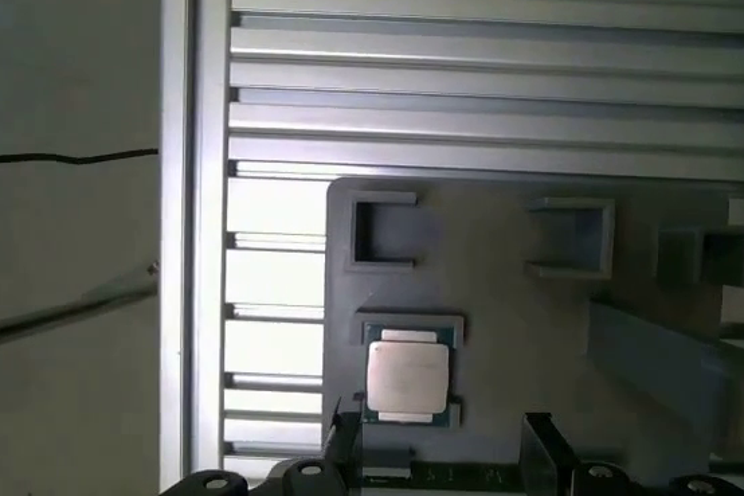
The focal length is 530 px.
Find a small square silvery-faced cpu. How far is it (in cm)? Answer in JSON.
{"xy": [407, 362], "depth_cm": 27.6}
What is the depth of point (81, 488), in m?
1.176
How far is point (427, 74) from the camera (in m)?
0.286
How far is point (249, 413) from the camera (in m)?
0.303
